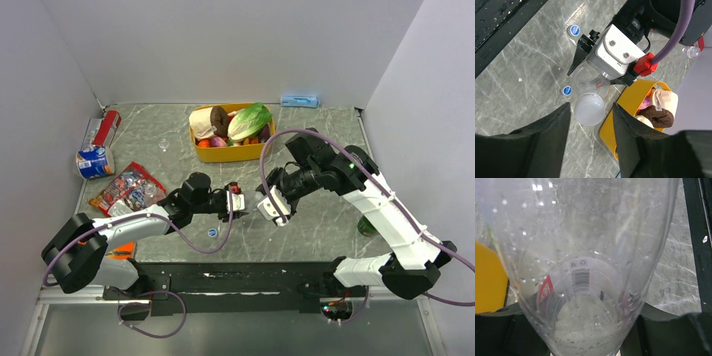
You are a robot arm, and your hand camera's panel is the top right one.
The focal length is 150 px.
Q1. How far away is the blue cap at (566,90) from the hand's fingertips?
(A) 7.4 cm
(B) 29.6 cm
(C) 14.8 cm
(D) 3.7 cm
A1. B

Q2. Could you estimate how far the whitish cap at (589,108) is from the camera?
(A) 22.5 cm
(B) 15.0 cm
A2. B

